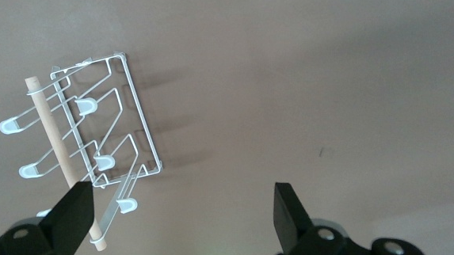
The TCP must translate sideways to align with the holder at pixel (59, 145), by 168 mm to the left.
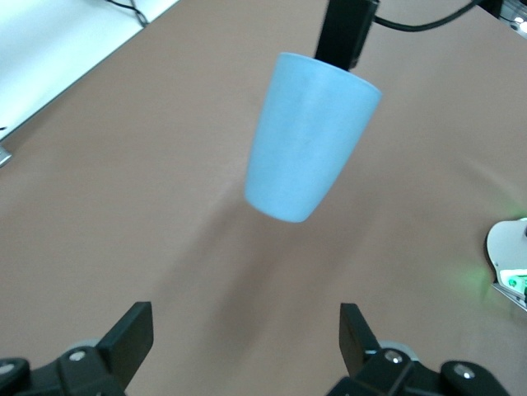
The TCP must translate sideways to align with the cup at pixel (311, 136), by 50 mm to the right.
